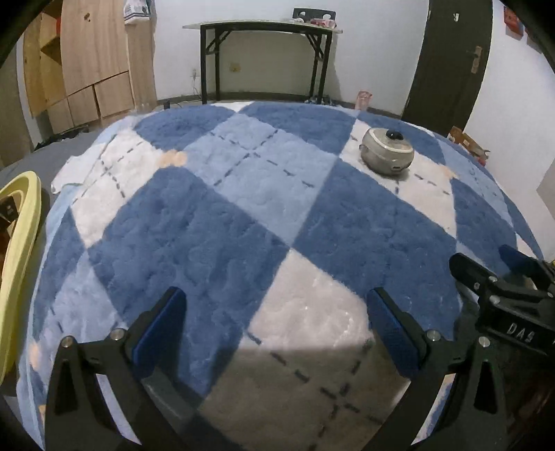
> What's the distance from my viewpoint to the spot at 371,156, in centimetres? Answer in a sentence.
The spot at 371,156 appears at a camera distance of 16.3 centimetres.
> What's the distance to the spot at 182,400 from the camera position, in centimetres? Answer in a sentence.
The depth of the spot at 182,400 is 6.9 centimetres.
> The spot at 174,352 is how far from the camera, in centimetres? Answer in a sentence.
The spot at 174,352 sits 8.3 centimetres from the camera.
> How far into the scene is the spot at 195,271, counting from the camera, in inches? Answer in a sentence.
Along the camera's viewing axis, the spot at 195,271 is 4.3 inches out.
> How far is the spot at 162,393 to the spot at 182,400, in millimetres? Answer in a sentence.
The segment joining the spot at 162,393 and the spot at 182,400 has a length of 11 millimetres.
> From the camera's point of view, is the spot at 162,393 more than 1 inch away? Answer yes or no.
Yes.
